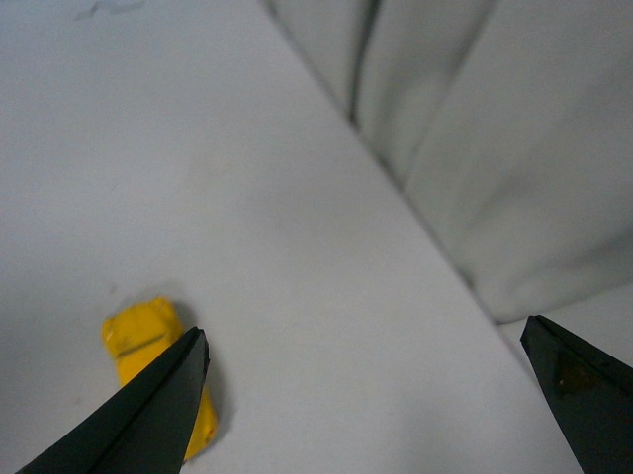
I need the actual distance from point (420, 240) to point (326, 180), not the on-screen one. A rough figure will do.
About 4 inches apart.
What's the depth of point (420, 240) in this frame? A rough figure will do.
Looks like 15 inches.
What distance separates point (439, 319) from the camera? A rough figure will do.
I'd estimate 13 inches.
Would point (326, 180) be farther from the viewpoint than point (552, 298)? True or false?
True
